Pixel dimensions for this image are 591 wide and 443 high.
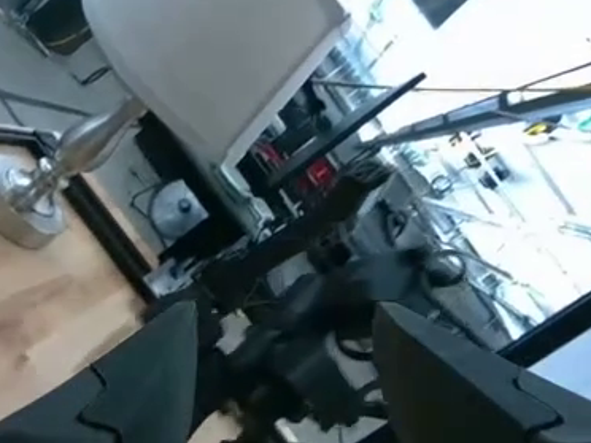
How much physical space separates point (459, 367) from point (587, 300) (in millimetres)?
891

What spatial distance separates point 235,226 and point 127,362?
1328 millimetres

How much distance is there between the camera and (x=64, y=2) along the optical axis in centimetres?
394.1

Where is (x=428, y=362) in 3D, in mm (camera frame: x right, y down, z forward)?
(20, 22, 82)

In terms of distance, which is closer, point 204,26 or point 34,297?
point 204,26

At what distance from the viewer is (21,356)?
0.503 meters

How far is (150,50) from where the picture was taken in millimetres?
514

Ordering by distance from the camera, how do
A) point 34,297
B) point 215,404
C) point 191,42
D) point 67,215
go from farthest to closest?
point 67,215
point 34,297
point 191,42
point 215,404

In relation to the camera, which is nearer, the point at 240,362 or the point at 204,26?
the point at 240,362

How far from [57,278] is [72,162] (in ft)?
0.520

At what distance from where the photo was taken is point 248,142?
0.621 metres

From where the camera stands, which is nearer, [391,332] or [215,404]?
[391,332]

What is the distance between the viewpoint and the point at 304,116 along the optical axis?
175.7cm

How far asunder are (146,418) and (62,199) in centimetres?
87.5

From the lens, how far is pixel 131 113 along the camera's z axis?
0.639 meters

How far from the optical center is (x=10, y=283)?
0.563 metres

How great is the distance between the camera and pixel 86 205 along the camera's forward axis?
35.01 inches

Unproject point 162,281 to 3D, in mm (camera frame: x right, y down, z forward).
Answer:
(-247, 112, 931)

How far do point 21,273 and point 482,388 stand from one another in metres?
0.640

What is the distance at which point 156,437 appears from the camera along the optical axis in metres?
0.070

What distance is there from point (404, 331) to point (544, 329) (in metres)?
0.867

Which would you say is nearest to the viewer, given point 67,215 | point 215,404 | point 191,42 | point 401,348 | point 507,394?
point 507,394

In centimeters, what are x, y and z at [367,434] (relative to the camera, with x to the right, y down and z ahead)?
(12.8, 38.5, 93.4)
